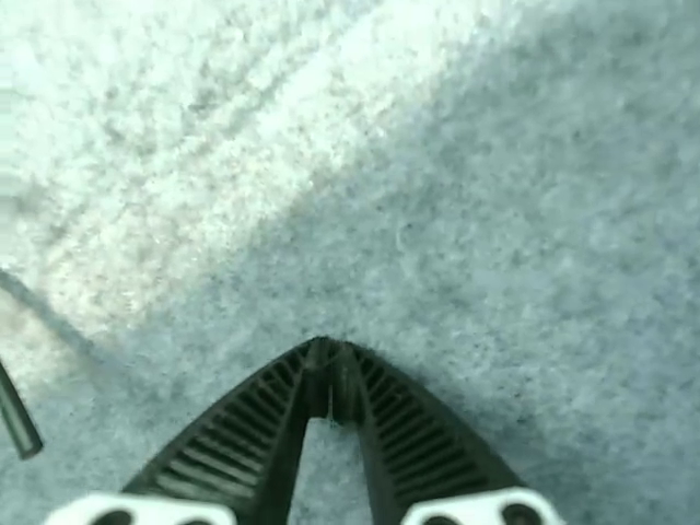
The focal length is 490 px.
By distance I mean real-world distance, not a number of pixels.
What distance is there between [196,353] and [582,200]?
97 mm

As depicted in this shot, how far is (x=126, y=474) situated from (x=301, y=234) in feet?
0.263

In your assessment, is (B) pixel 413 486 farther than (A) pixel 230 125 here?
No

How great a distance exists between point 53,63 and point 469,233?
101 mm

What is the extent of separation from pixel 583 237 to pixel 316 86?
67 mm

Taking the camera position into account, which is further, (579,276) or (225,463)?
(579,276)

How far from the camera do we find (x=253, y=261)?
11.6 cm

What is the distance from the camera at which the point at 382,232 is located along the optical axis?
0.112 meters

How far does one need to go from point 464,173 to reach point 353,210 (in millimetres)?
26

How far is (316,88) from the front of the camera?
4.22 inches

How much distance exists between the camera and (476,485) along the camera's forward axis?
80mm

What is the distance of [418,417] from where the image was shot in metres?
0.095

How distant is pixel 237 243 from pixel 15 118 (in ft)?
0.193

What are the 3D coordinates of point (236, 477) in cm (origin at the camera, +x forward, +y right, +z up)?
(8.1, -2.1, -3.5)

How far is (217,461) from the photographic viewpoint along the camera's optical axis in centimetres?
8.4

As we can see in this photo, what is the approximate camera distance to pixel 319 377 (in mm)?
108

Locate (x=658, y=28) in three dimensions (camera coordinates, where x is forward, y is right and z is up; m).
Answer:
(0.099, 0.060, 0.047)

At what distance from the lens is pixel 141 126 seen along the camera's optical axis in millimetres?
112

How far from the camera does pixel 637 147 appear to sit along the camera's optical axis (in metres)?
0.104

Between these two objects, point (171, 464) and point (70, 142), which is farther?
point (70, 142)

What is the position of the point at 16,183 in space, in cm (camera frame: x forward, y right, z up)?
(11.7, -8.2, 1.9)
